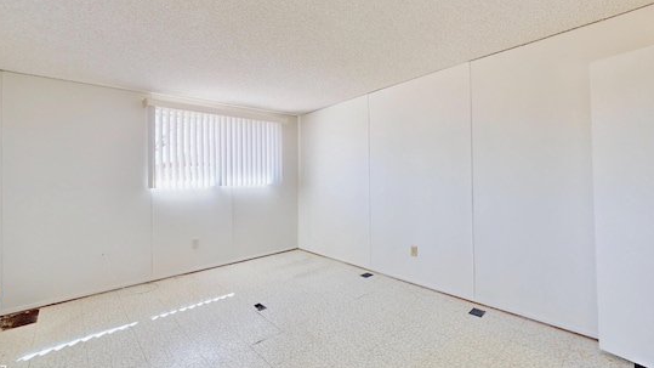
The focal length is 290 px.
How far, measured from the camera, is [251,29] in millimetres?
1956

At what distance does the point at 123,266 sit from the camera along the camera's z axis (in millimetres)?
3101

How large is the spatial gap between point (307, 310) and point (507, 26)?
2769 mm

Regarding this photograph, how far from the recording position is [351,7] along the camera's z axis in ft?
5.80

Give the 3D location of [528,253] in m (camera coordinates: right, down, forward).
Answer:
(1.65, 0.57, 2.54)

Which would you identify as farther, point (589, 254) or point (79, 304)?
point (79, 304)

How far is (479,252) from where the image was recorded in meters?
2.81

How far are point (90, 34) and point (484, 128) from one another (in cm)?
329

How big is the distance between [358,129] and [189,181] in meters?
2.31

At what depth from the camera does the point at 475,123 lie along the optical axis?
9.16 ft

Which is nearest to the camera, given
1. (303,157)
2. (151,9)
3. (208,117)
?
(151,9)

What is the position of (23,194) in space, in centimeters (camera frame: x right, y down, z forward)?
(-290, 10, 252)

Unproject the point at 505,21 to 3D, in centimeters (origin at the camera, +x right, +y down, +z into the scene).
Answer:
(124, -115, 206)

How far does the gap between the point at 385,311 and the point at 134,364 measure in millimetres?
1947

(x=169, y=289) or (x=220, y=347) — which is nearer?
(x=220, y=347)

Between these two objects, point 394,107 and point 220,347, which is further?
point 394,107

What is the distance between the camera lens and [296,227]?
4.88m

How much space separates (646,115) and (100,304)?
4.50 metres

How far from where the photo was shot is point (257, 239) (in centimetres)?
433

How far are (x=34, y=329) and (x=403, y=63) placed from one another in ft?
12.9

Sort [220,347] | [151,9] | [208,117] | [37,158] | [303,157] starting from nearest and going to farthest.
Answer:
[151,9]
[220,347]
[37,158]
[208,117]
[303,157]

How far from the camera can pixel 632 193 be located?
75.5 inches

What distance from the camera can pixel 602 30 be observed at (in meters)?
2.16
